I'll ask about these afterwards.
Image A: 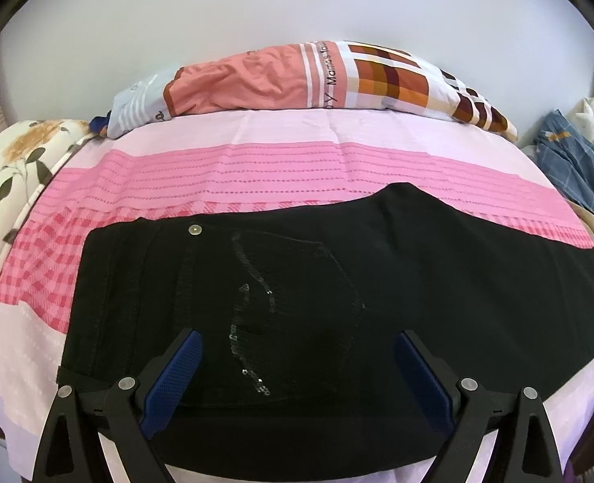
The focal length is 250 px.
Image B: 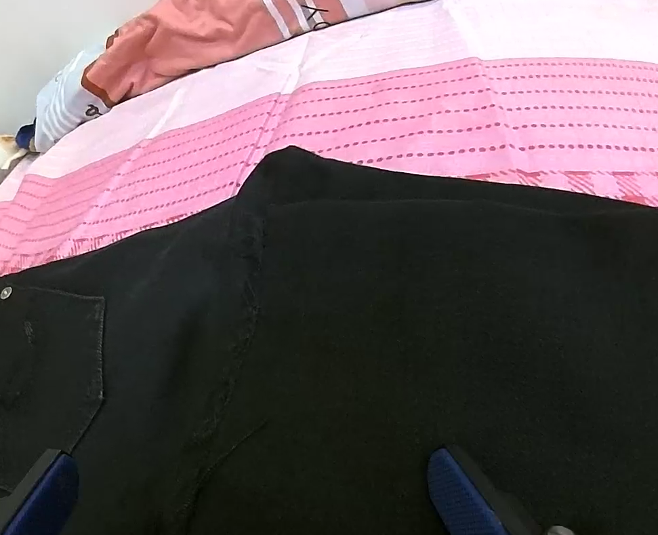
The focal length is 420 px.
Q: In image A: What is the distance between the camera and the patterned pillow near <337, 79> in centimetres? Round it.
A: 39
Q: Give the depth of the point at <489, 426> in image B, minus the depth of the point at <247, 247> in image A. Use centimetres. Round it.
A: -7
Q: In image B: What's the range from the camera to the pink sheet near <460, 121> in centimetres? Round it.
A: 22
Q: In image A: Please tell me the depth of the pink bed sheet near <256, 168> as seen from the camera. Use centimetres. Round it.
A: 29
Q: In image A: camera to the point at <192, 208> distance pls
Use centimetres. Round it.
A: 24
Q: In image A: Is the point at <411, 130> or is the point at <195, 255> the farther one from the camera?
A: point at <411, 130>
